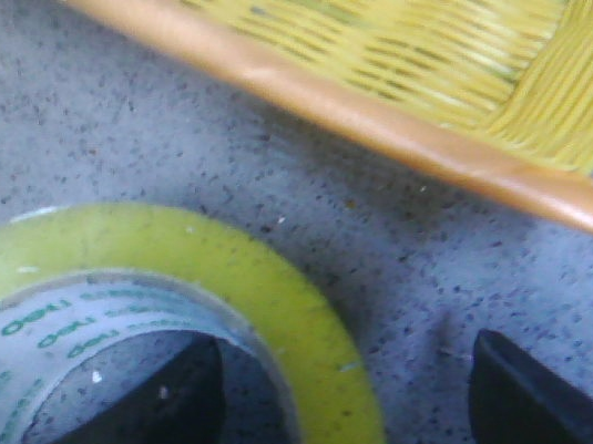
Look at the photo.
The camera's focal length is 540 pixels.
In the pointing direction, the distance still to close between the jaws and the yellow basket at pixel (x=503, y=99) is eighty millimetres.
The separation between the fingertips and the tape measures fifty-seven millimetres.
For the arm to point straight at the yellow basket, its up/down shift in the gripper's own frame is fifty-four millimetres up.
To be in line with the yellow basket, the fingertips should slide fifty-two millimetres right.
